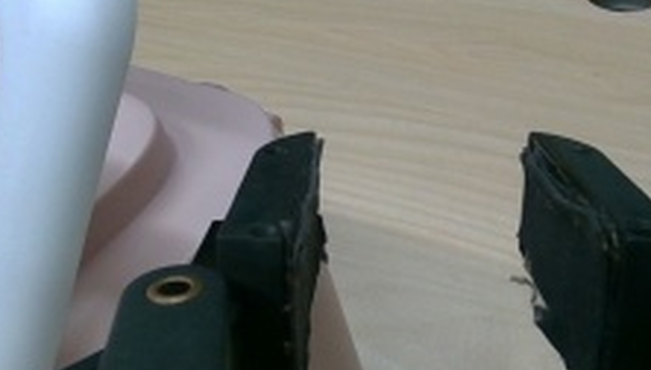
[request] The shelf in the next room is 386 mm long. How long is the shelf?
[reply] 386 mm
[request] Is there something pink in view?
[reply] Yes, there is a pink object on the left.
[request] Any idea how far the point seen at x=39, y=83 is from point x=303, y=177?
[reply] 4.6 cm
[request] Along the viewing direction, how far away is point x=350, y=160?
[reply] 33.6 cm
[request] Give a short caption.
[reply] Open black gripper over a wooden table
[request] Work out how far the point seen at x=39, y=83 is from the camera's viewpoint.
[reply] 10.1 cm
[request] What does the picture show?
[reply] A black two-jaw gripper is open above a light wood-grain surface, with a smooth pink object and a rounded white object on the left.
